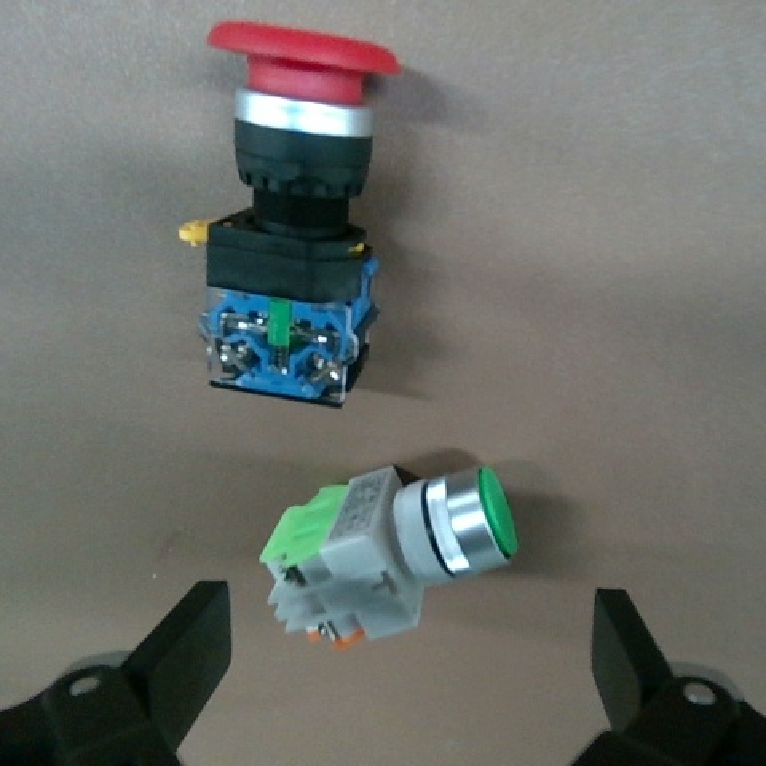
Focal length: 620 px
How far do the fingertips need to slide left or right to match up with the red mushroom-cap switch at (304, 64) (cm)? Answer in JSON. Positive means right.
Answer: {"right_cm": -1.8}
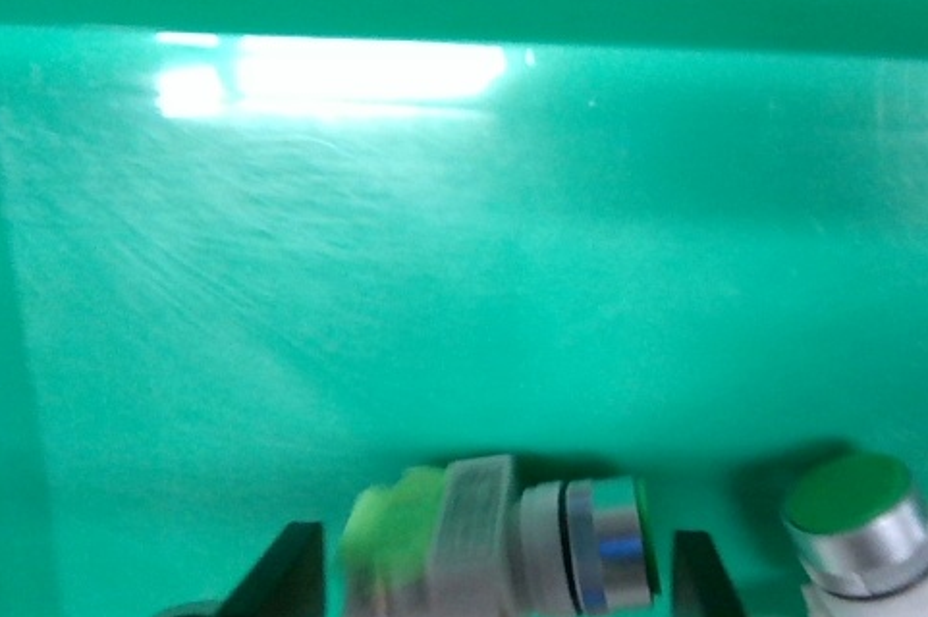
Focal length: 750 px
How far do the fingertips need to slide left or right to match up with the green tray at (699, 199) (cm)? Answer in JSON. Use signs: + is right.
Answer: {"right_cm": 4.2}
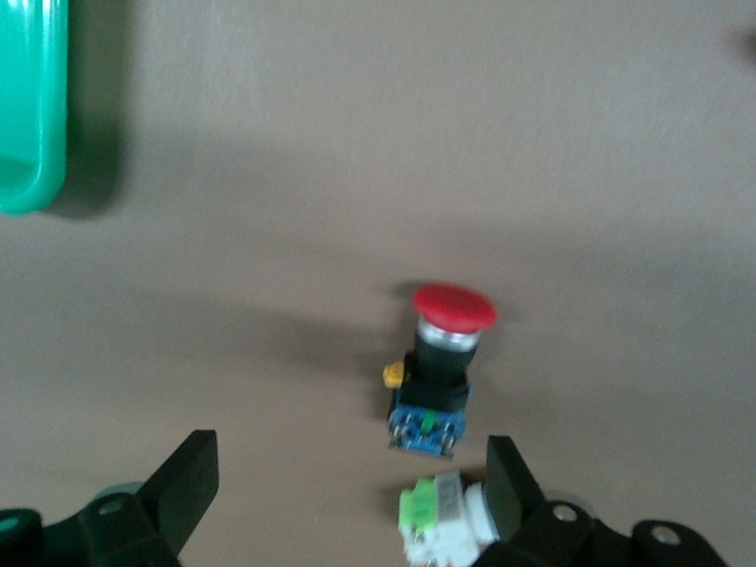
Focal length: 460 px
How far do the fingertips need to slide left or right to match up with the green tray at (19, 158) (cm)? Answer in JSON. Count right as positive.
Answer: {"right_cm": -16.1}
